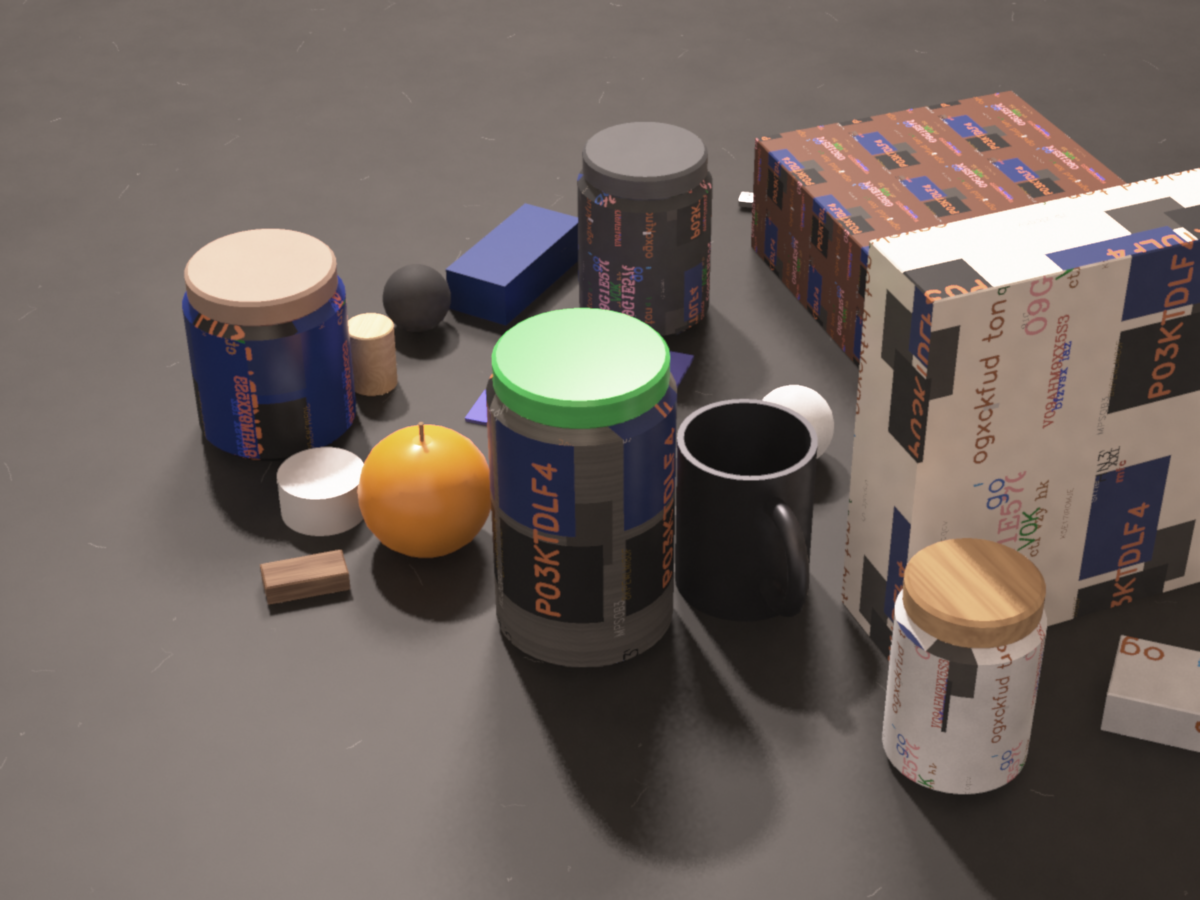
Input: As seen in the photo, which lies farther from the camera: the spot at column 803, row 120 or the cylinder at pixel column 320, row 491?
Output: the spot at column 803, row 120
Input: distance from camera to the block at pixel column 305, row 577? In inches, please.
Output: 39.7 inches
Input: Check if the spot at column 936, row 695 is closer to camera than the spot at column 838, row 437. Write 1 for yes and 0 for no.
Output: 1
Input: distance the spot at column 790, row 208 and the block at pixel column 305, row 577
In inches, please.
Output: 15.3 inches
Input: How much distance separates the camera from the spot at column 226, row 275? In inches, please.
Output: 42.1 inches
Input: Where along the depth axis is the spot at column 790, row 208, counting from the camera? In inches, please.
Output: 47.9 inches
